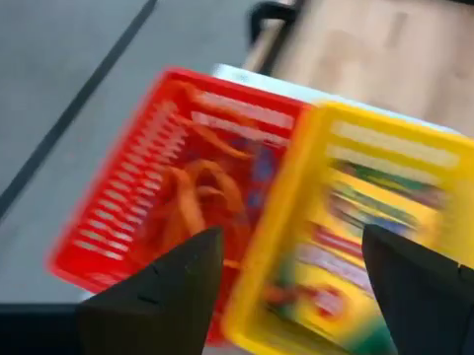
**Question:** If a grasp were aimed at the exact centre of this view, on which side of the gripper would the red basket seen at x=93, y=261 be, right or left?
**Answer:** Left.

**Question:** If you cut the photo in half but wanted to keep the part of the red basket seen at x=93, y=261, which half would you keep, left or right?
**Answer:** Left.

